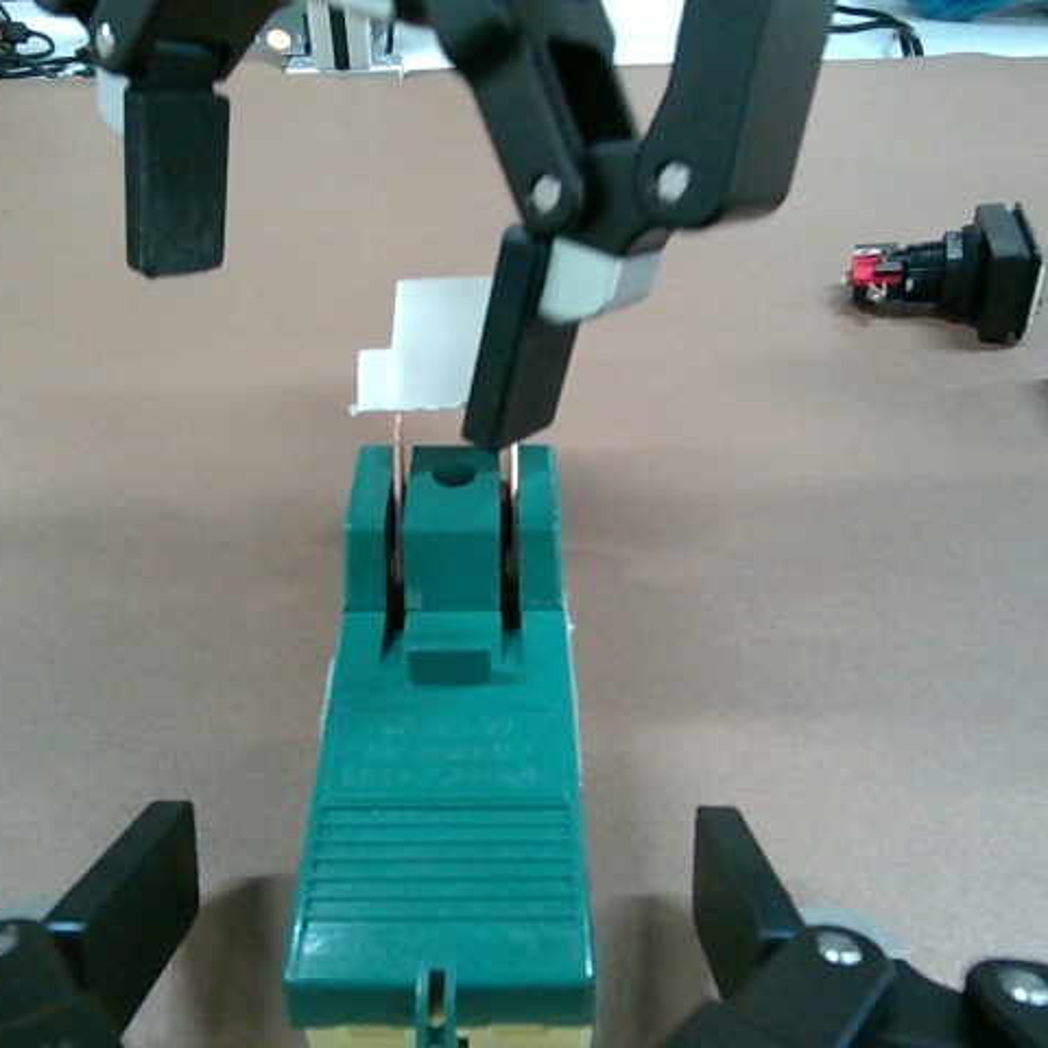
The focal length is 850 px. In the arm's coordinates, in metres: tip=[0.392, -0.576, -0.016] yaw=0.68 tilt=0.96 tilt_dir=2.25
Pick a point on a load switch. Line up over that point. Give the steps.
Load switch: pixel (448, 743)
Going straight down, the gripper lands at: (444, 853)
Offset right in the picture ~ 0.003 m
Offset up in the picture ~ 0.000 m
Picture right, in the arm's axes = (cos(yaw), sin(yaw)) = (cos(0.68), sin(0.68)) = (0.778, 0.629)
Picture up, in the arm's axes = (-sin(yaw), cos(yaw)) = (-0.629, 0.778)
Move = offset right * picture right + offset up * picture up = 0.003 * (0.778, 0.629) + 0.000 * (-0.629, 0.778) = (0.002, 0.002) m
Target = tip + move = (0.392, -0.576) + (0.002, 0.002) = (0.394, -0.574) m
Length of the move = sqrt(0.002**2 + 0.002**2) = 0.003 m
Lined up to begin with (within 0.02 m)? 0.003 < 0.02, so yes
